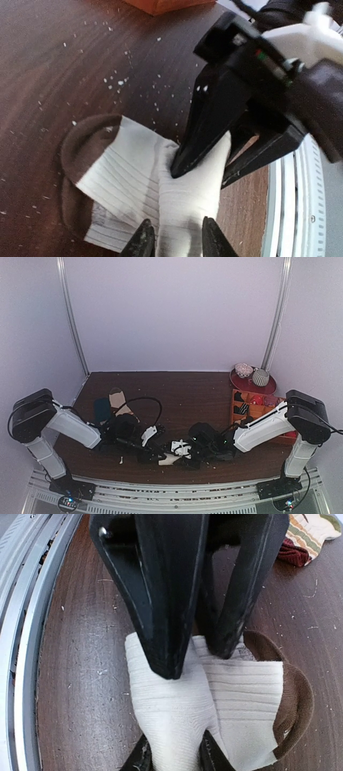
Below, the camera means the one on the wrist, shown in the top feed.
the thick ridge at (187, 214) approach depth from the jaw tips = 0.007 meters
